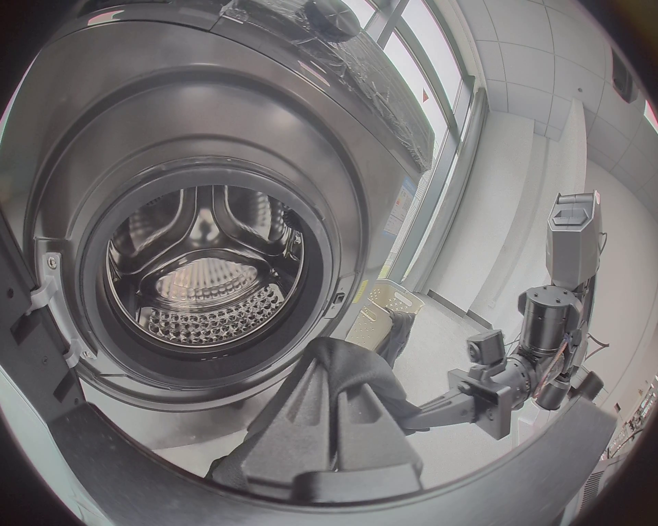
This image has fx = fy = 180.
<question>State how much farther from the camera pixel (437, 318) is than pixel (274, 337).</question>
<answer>approx. 130.9 cm</answer>
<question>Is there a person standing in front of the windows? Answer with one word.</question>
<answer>No</answer>
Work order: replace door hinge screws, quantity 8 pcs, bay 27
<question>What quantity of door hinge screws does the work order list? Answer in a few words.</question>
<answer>8 pcs</answer>
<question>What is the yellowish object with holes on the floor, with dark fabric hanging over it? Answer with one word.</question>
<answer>Basket</answer>
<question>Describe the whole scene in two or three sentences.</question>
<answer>A wide-angle view shows a dark grey front-loading washing machine standing open, with its shiny metal interior visible. A black gripper in the foreground holds dark fabric, and a jointed robot arm is on the right. Behind them are a yellowish basket, pale walls and tall windows.</answer>
